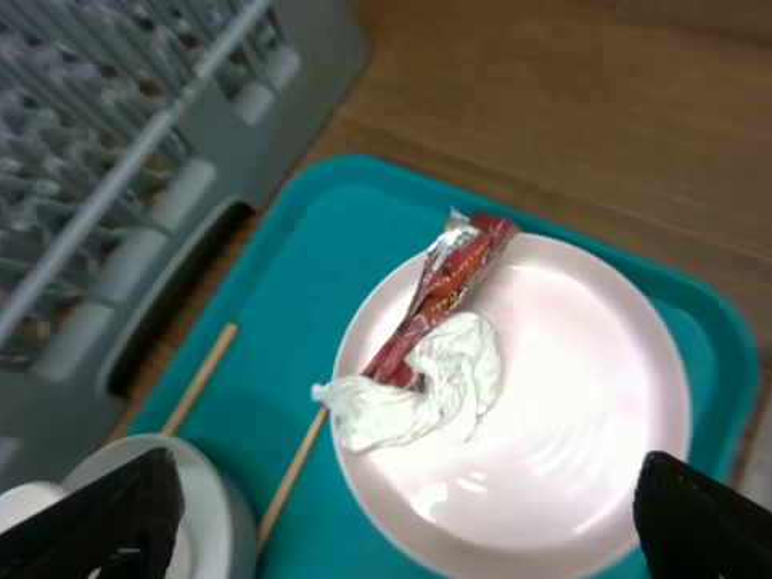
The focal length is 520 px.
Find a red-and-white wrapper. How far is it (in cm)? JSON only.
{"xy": [465, 250], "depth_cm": 28.2}
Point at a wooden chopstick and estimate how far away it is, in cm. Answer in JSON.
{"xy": [229, 330], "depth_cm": 34.2}
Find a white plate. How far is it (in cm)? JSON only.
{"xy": [504, 505], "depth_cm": 27.3}
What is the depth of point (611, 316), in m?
0.289
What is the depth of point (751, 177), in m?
0.323
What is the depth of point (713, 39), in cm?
36.4
